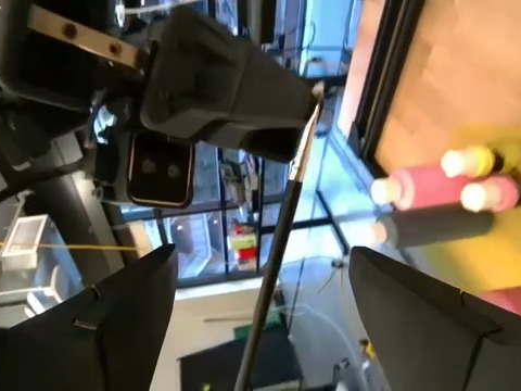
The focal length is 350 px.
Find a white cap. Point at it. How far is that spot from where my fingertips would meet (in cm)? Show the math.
Where the fingertips would meet: pixel (262, 260), depth: about 11.0 cm
White cap: pixel (386, 189), depth: about 39.6 cm
Forward = object depth - fingertip depth = 39.6 - 11.0 = 28.6 cm
Right of the fingertips: about 16.7 cm
Down from the fingertips: about -3.0 cm
Straight-line distance = sqrt(forward^2 + right^2 + down^2) = sqrt(28.6^2 + 16.7^2 + (-3.0)^2) = 33.3 cm
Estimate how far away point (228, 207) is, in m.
4.427
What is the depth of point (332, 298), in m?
3.353
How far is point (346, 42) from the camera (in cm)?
246.2
